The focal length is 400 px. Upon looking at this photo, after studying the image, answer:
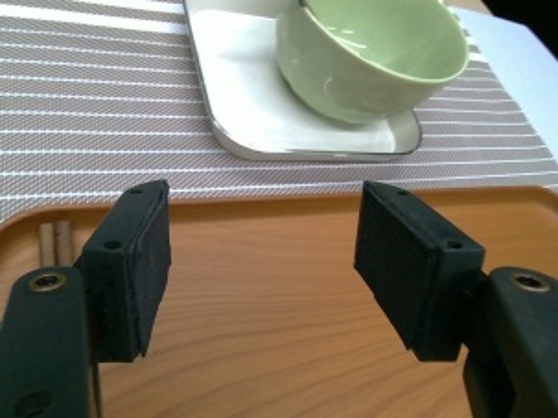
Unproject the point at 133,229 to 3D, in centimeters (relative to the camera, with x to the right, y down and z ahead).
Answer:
(-3.0, 0.4, 7.9)

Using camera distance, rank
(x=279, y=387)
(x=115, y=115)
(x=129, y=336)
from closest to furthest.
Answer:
(x=129, y=336) < (x=279, y=387) < (x=115, y=115)

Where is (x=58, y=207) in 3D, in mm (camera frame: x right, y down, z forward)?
(-94, -1, 162)

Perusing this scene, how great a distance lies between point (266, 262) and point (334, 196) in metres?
0.06

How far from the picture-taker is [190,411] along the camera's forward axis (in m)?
0.15

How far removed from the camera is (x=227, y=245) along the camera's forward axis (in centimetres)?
19.5

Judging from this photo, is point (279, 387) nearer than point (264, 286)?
Yes

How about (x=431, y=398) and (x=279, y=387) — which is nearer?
(x=279, y=387)

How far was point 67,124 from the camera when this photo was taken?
7.80 inches

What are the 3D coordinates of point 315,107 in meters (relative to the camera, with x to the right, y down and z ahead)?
(0.022, -0.064, 0.256)

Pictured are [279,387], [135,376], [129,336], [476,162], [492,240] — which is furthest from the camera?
[476,162]

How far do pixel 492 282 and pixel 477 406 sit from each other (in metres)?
0.02

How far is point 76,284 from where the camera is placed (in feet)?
0.22

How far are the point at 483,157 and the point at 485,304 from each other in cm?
28.2

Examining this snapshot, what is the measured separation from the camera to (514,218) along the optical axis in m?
0.29

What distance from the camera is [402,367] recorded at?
198 mm

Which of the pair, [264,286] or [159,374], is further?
[264,286]

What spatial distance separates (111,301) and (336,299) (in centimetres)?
14.5

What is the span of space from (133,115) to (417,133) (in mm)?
182

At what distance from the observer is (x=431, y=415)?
191mm

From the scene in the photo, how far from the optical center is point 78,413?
0.151ft

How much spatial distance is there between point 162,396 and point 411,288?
0.367ft

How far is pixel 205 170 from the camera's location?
0.714 feet
